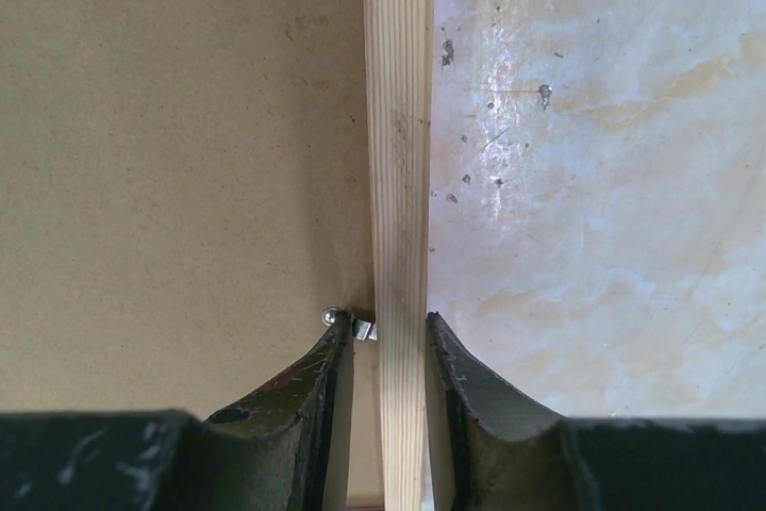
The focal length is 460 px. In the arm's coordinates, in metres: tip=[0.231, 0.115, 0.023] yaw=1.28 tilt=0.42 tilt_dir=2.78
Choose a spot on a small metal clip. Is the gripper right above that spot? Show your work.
Small metal clip: pixel (364, 329)
Spot straight below the gripper: (390, 307)
Offset right in the picture: about -0.009 m
Offset up in the picture: about -0.009 m
Picture right, in the arm's axes = (cos(yaw), sin(yaw)) = (cos(1.28), sin(1.28)) = (0.287, 0.958)
Picture up, in the arm's axes = (-sin(yaw), cos(yaw)) = (-0.958, 0.287)
Move = offset right * picture right + offset up * picture up = -0.009 * (0.287, 0.958) + (-0.009) * (-0.958, 0.287) = (0.006, -0.011) m
Target = tip + move = (0.231, 0.115) + (0.006, -0.011) = (0.237, 0.104) m
Distance to move = sqrt(0.006^2 + (-0.011)^2) = 0.013 m
Lined up (within 0.02 m)? 0.013 < 0.02, so yes
